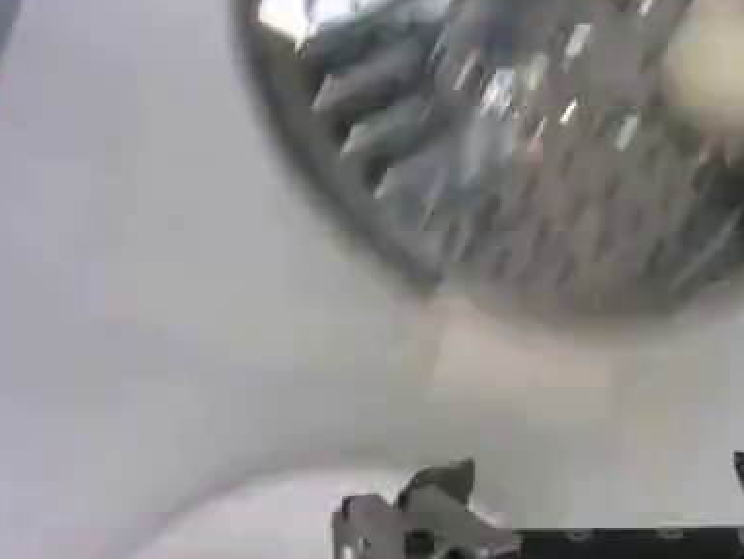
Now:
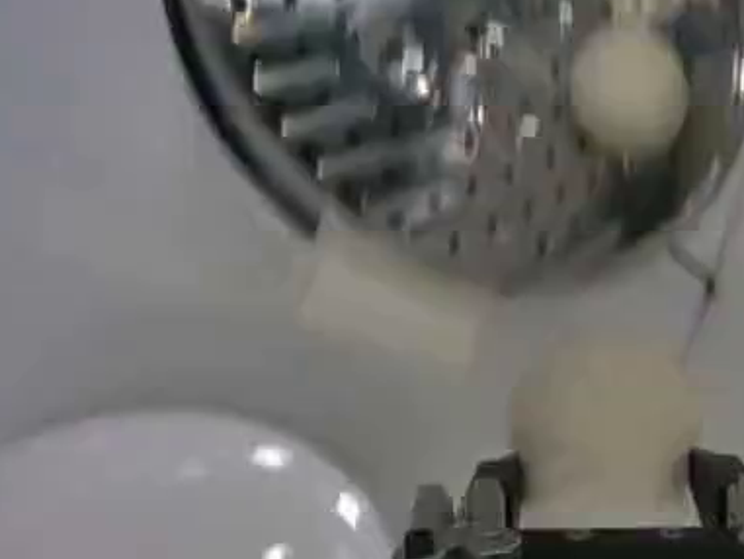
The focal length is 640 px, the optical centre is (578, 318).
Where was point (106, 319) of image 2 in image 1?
[236, 384]
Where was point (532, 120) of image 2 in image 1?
[631, 124]
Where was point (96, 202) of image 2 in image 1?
[209, 272]
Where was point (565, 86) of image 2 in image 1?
[657, 81]
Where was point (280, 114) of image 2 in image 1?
[378, 170]
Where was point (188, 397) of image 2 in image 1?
[321, 449]
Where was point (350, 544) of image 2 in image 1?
out of view
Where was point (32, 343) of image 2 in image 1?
[175, 417]
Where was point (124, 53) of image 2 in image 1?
[211, 120]
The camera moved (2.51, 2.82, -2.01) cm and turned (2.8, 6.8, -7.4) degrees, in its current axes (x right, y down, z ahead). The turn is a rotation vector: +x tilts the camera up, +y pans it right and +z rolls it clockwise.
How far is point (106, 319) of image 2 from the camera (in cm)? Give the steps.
In image 1: (236, 384)
Lens distortion: too large to triangulate
Depth ≈ 38.8 cm
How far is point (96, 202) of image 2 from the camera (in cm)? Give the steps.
In image 1: (209, 272)
Lens distortion: too large to triangulate
Depth ≈ 38.6 cm
